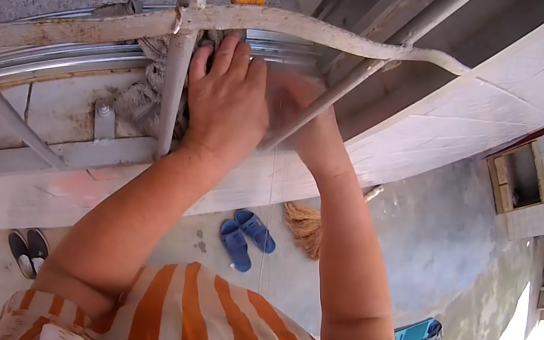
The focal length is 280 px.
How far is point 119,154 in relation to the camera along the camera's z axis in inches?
10.25

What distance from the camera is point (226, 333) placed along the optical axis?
0.692 feet

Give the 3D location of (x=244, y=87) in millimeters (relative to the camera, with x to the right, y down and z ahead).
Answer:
(-27, -80, 262)

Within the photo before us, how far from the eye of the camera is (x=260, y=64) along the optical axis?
0.929 feet

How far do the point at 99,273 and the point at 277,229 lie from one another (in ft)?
4.008

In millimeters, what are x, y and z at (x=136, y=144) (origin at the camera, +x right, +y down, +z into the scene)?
(-144, -26, 270)

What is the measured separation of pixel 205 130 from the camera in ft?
0.864

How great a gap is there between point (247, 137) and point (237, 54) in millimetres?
92

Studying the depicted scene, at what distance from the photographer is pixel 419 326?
172.5 centimetres

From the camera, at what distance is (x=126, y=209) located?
230mm

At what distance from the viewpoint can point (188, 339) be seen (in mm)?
176

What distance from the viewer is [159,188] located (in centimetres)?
24.4

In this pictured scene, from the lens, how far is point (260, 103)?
0.271 meters

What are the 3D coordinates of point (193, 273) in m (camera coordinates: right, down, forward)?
(-0.115, 0.157, 0.386)
